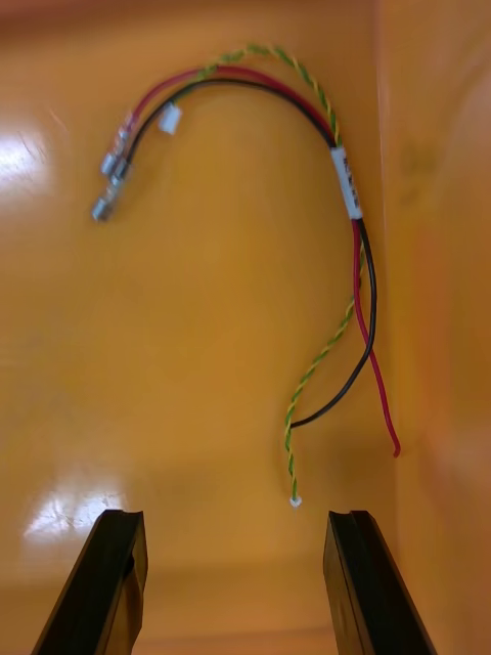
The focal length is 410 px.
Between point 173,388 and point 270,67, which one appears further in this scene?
point 173,388

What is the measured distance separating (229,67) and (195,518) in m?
0.18

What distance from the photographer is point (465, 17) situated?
0.09 meters

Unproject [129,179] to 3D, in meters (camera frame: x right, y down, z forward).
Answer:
(-0.038, -0.052, 0.141)

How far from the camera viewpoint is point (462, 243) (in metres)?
0.10

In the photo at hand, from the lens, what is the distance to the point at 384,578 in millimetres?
81

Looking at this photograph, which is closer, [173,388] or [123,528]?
[123,528]

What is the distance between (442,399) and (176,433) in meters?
0.10

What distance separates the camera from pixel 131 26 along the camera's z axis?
0.427 feet

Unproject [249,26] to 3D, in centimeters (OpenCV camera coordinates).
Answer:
(0.4, -9.8, 13.0)

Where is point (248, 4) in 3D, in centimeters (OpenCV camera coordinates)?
(0.4, -10.4, 12.8)

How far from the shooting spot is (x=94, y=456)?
0.17 meters

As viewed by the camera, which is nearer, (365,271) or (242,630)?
(365,271)

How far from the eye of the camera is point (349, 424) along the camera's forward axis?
0.539 ft

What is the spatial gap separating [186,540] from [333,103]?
185 millimetres

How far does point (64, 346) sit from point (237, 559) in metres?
0.12

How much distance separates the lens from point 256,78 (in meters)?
0.13

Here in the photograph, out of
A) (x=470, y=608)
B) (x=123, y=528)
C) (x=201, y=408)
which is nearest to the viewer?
(x=123, y=528)

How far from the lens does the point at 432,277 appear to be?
12.2 cm

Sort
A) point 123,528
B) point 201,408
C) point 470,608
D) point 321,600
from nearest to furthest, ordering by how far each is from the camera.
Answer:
1. point 123,528
2. point 470,608
3. point 201,408
4. point 321,600

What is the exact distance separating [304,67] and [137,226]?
7.8 cm

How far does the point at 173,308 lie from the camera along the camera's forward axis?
0.503 ft

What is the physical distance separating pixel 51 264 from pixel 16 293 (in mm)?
18
